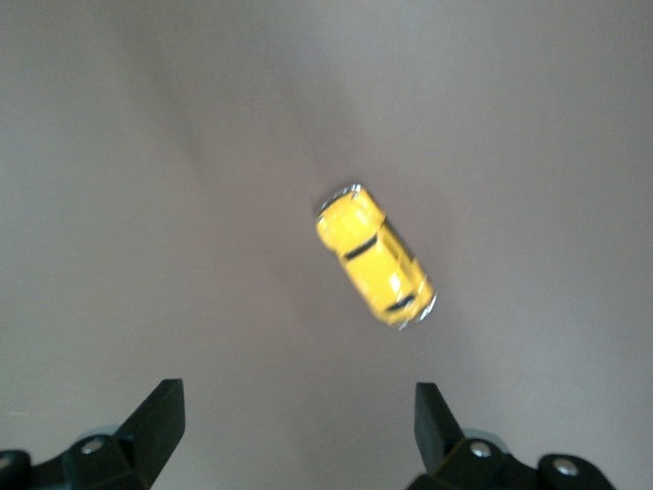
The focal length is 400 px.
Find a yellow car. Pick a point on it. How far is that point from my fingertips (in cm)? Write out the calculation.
Where the fingertips would meet: at (303, 390), depth ≈ 16.4 cm
Yellow car: at (354, 230), depth ≈ 27.6 cm
Ahead = object depth − fingertip depth = 27.6 − 16.4 = 11.2 cm
Right of the fingertips ≈ 2.9 cm
Down from the fingertips ≈ -7.1 cm
Total distance = √(ahead² + right² + down²) = √(11.2² + 2.9² + (-7.1)²) = 13.6 cm
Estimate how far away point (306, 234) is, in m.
0.313
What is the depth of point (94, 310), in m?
0.360
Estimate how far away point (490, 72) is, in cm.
26.6
